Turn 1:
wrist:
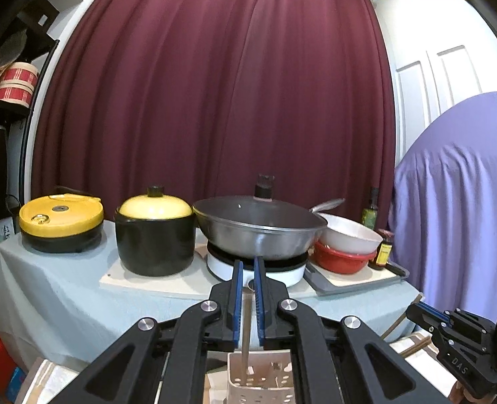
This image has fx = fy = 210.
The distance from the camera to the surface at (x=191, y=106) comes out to 75.7 centimeters.
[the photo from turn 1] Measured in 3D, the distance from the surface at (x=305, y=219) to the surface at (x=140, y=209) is 36.9 centimeters.
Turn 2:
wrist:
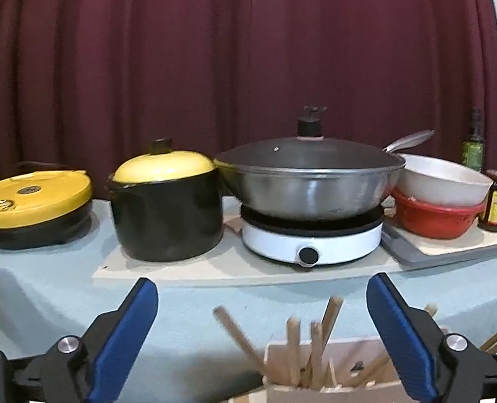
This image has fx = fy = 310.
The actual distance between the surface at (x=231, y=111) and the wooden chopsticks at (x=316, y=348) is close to 79.4 centimeters.
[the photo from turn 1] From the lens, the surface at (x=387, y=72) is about 71.0 centimeters away.
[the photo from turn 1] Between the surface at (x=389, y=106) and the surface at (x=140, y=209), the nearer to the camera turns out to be the surface at (x=140, y=209).
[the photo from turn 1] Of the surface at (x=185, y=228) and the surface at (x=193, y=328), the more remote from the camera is the surface at (x=185, y=228).
